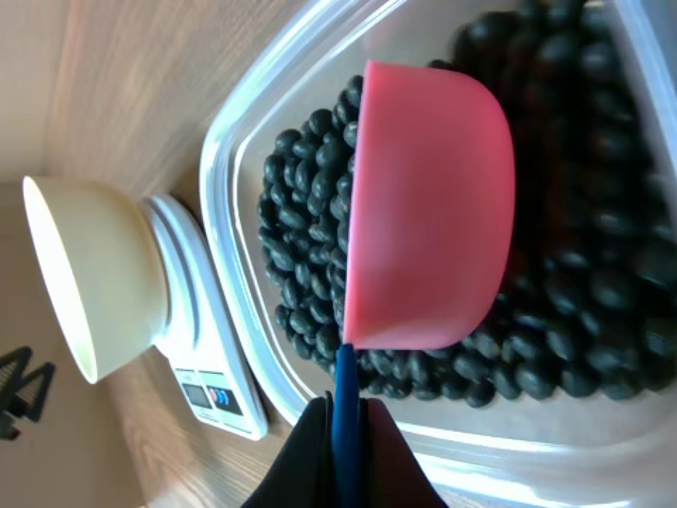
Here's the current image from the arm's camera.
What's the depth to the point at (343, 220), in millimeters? Depth: 138 millimeters.
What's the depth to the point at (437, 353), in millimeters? Depth: 127 millimeters.
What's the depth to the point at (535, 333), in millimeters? Depth: 106 millimeters.
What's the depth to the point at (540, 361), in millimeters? Depth: 105 millimeters.
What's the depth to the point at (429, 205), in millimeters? Depth: 90 millimeters.
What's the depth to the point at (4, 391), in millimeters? Depth: 547 millimeters.
